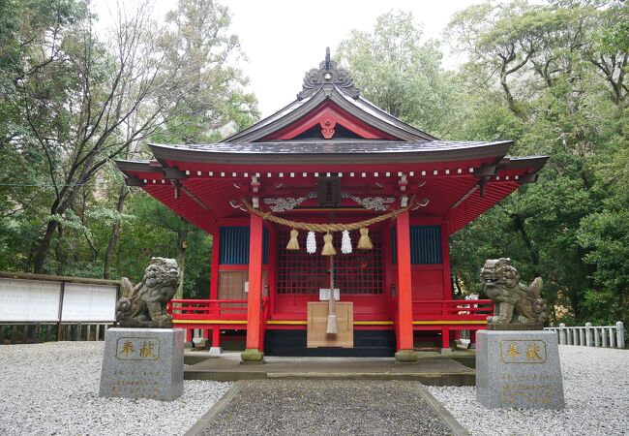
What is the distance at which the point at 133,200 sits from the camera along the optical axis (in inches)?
784

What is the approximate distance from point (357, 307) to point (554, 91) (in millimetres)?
16406

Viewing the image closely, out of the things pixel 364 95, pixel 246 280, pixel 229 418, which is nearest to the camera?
pixel 229 418

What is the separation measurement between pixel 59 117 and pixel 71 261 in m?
7.39

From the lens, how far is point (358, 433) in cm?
454

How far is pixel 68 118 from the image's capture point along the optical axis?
1567 centimetres

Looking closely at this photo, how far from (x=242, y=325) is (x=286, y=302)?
1499 millimetres

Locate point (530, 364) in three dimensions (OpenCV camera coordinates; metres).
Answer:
(2.87, 1.94, 5.52)

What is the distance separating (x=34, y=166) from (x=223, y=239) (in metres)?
8.51

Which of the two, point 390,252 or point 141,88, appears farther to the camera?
point 141,88

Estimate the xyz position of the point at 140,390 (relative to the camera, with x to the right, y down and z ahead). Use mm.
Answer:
(-2431, 2418, 5832)

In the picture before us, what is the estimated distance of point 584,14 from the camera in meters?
21.2

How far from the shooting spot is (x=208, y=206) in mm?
10523

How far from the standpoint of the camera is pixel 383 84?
888 inches

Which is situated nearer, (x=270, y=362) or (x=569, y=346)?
(x=270, y=362)

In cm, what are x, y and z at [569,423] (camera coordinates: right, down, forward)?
(299, 241, 489)

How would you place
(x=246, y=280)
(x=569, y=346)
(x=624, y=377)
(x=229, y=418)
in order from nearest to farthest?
(x=229, y=418), (x=624, y=377), (x=246, y=280), (x=569, y=346)

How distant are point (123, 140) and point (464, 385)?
59.3 feet

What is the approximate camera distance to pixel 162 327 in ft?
20.1

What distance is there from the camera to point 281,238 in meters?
10.6

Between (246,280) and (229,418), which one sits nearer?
(229,418)

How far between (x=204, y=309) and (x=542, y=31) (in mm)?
23328

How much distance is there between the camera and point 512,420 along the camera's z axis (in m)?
5.04
